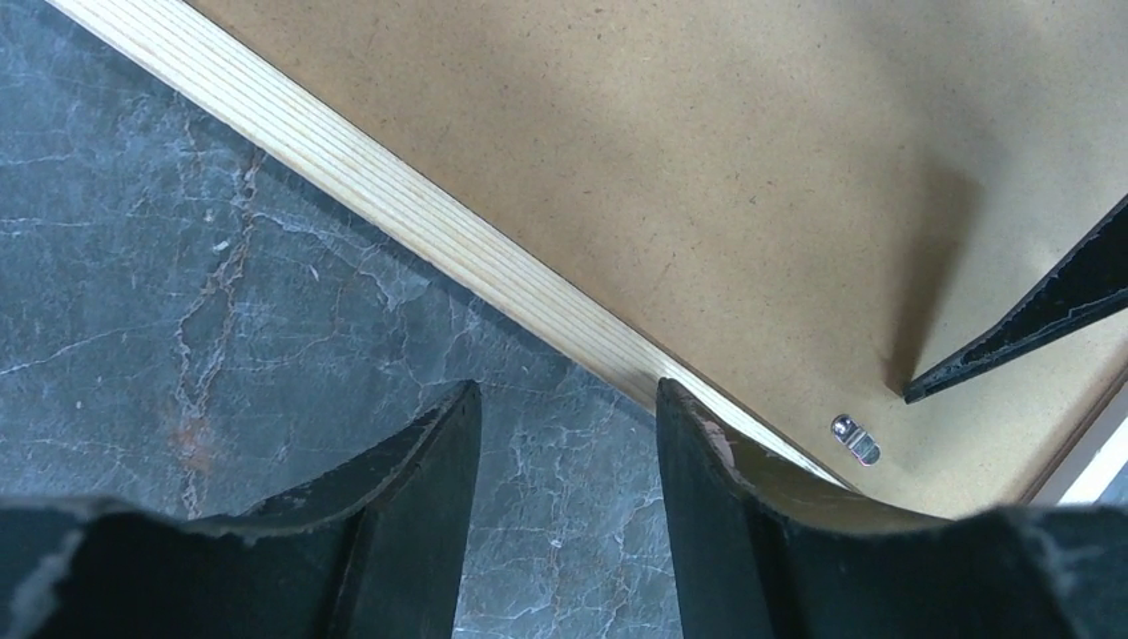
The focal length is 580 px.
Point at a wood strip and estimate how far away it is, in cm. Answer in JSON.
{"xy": [154, 29], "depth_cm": 11.7}
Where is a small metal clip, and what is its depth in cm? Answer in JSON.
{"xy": [847, 431], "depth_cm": 18.1}
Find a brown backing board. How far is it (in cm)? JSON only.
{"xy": [805, 176], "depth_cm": 15.7}
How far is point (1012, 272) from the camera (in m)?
0.18
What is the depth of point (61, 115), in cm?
12.4
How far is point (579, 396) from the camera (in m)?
0.17
